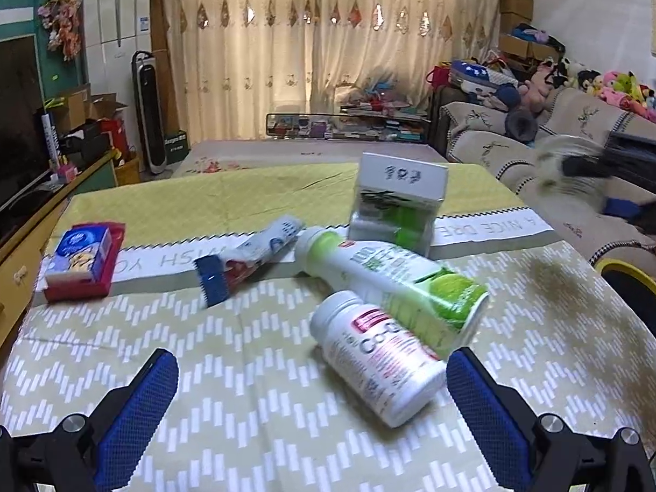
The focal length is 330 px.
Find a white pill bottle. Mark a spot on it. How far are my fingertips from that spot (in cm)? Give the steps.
Where the fingertips would meet: at (307, 350), depth ≈ 13.1 cm
White pill bottle: at (387, 365), depth ≈ 16.7 cm
Forward = object depth − fingertip depth = 16.7 − 13.1 = 3.6 cm
Right of the fingertips ≈ 4.3 cm
Down from the fingertips ≈ 1.9 cm
Straight-line distance = √(forward² + right² + down²) = √(3.6² + 4.3² + 1.9²) = 5.9 cm
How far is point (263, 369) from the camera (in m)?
0.21
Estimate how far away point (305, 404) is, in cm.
19.2
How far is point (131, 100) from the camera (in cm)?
189.4
